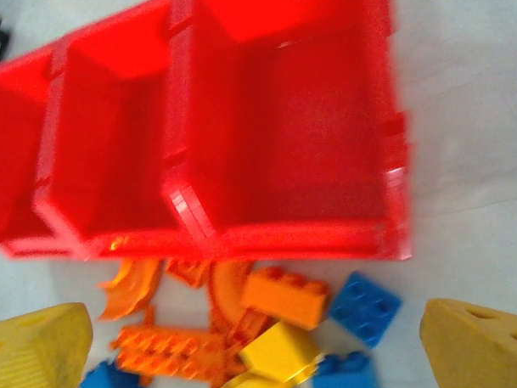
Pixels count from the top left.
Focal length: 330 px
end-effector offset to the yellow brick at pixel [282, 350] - right by 1.7 cm, down by 9.7 cm, forward by 6.7 cm
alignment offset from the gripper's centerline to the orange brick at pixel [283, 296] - right by 1.9 cm, down by 7.2 cm
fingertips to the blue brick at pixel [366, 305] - 12.0 cm
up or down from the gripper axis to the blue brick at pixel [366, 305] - down
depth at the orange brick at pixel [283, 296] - 20.1 cm
